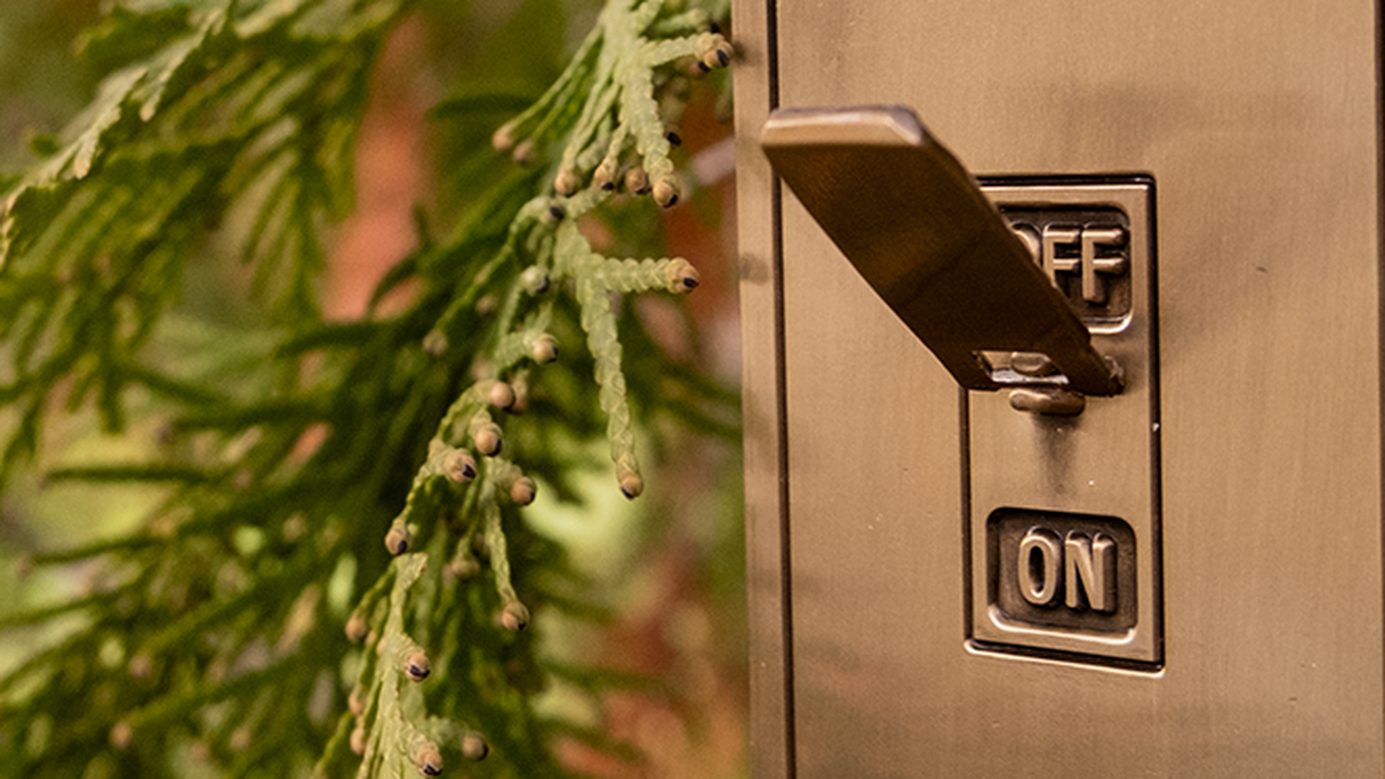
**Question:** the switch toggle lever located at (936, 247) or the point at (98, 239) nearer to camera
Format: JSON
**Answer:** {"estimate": "switch toggle lever located at (936, 247)"}

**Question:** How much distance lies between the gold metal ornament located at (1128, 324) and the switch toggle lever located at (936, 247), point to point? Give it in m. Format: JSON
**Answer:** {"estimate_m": 0.013}

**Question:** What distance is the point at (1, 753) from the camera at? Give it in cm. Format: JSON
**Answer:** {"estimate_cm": 19.6}

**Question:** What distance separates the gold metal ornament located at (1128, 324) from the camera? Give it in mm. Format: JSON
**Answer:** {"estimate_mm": 156}

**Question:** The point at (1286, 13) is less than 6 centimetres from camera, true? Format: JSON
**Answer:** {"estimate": false}

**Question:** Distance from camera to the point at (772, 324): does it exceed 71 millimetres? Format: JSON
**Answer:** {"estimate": true}

